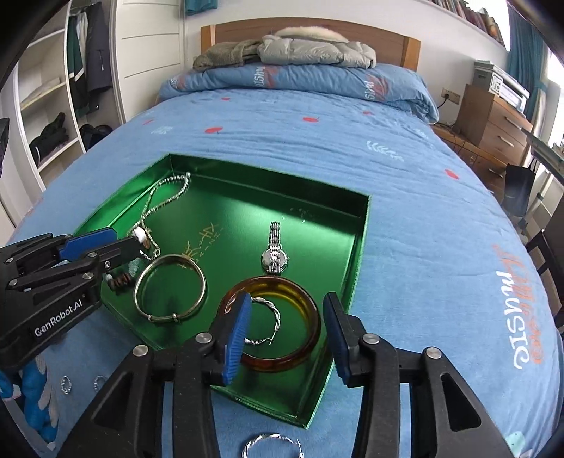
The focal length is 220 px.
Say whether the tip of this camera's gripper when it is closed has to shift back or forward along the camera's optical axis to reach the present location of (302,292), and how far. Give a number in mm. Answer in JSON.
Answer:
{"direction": "forward", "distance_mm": 33}

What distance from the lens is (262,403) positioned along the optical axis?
0.377 ft

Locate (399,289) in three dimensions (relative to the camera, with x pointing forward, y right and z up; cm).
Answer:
(18.2, 10.6, -4.7)

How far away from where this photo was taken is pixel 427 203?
287 millimetres

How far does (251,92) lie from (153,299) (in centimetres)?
99.6

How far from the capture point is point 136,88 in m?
0.898

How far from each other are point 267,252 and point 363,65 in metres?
1.145

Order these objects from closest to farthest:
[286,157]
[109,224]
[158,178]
[109,224], [158,178], [286,157]

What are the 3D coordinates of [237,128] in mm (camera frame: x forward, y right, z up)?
(442, -113, 256)

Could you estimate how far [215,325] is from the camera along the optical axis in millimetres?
87

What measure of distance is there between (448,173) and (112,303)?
2.064 feet

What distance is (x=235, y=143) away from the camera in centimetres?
38.4

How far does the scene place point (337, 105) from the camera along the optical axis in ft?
2.268

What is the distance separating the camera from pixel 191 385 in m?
0.051

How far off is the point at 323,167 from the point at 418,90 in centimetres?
97.1

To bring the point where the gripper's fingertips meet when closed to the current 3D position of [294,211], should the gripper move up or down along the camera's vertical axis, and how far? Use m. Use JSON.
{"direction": "up", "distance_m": 0.070}

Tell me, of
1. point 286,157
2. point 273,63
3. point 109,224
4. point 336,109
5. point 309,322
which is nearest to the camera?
point 309,322

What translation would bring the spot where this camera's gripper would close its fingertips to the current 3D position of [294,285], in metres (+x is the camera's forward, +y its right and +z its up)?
(0.036, 0.005, 0.002)

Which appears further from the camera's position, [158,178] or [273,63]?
[273,63]

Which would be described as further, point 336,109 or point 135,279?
point 336,109

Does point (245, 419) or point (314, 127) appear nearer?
point (245, 419)

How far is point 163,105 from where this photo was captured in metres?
0.772

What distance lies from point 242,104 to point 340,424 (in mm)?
818

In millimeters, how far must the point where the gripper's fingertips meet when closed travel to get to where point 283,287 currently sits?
38

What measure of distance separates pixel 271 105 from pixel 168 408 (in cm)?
76.6

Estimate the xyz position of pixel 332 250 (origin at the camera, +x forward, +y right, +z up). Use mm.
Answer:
(211, 45, -10)

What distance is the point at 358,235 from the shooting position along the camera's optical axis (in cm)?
20.7
